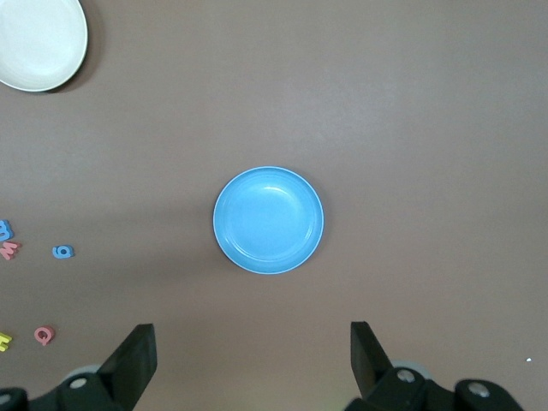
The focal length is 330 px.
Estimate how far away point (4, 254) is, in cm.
62.0
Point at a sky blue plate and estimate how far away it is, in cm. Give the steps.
Pixel: (269, 213)
Endpoints: (213, 220), (323, 220)
Size in pixels = 323 - 213 = 110 px
True size: about 19.7 cm
Distance = focal length * true size / size in pixels = 330 * 19.7 / 110 = 59.1 cm
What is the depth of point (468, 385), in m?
0.098
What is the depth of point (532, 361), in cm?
66.3
